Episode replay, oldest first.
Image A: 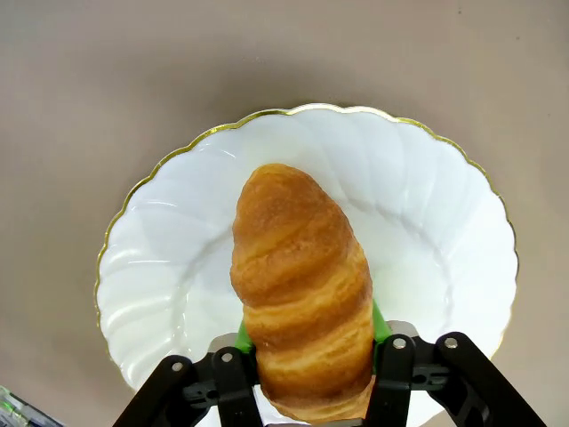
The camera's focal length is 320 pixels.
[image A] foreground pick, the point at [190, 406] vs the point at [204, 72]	The point at [190, 406]
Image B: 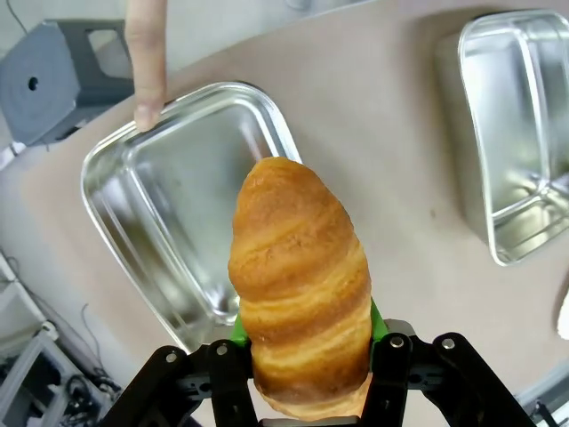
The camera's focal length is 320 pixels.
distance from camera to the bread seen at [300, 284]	9.8 centimeters
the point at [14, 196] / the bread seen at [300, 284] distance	158.4 centimeters
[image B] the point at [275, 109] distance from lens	15.8 centimeters
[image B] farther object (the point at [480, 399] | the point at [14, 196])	The point at [14, 196]
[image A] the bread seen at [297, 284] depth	10.2 centimeters
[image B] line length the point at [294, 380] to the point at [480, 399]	6.2 centimeters
